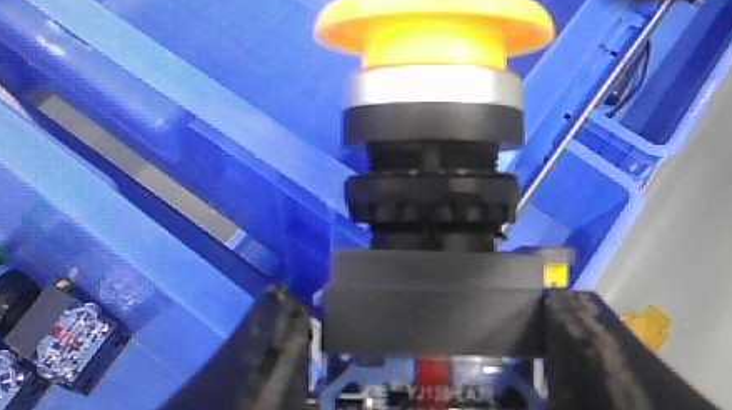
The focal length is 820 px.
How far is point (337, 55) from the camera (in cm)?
51.1
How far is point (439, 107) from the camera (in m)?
0.12
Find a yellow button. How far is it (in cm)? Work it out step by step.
Position in the image: (409, 22)
Edge pixels: (315, 23), (554, 26)
Apparent size = √((554 − 315)² + (26 − 23)²) = 239 px
True size ≈ 3.6 cm
Distance from the camera = focal length × true size / apparent size = 820 × 3.6 / 239 = 12.4 cm
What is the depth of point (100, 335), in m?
0.37
